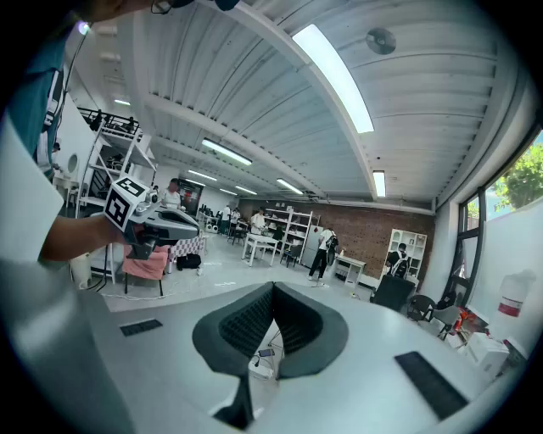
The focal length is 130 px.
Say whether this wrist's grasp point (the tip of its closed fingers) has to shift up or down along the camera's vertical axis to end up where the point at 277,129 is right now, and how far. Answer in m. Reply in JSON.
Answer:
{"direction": "up", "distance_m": 1.961}

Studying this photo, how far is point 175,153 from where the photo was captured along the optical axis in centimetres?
460.7

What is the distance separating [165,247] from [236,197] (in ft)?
20.834

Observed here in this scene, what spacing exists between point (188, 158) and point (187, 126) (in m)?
2.852

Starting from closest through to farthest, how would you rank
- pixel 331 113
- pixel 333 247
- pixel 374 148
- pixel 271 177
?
pixel 331 113, pixel 374 148, pixel 333 247, pixel 271 177

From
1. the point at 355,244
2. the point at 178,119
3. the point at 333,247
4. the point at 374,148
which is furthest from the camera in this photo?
the point at 355,244

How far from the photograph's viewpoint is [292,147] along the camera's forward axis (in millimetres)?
2898

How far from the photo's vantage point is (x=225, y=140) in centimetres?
313.6

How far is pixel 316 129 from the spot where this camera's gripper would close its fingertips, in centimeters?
278.3

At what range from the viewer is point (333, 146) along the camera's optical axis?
2404 mm

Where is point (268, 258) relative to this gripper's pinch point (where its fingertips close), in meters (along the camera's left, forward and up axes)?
(0.191, 5.137, -1.580)

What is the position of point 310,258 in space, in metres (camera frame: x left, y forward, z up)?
(-1.558, 5.052, -1.641)

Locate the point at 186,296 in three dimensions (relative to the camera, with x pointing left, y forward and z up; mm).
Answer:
(1413, 1658, -1252)

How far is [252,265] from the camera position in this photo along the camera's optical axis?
3.968 meters

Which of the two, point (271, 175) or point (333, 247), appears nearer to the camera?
point (333, 247)

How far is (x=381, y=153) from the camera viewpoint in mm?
2000

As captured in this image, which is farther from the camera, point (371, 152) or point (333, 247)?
point (333, 247)

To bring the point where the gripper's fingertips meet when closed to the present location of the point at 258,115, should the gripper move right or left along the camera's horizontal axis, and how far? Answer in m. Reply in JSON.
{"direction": "left", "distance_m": 0.280}

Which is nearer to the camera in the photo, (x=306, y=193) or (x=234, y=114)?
(x=234, y=114)

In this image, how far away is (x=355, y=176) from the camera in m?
3.343

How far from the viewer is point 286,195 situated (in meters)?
6.985

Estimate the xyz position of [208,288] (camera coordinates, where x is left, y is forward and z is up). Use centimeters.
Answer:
(122.4, 209.1, -130.8)

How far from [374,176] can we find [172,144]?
618.5 centimetres

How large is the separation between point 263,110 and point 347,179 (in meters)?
3.177

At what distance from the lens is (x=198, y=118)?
6.989 ft

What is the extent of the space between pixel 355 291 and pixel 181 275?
15.647 ft

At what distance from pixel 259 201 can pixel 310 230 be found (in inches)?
146.85
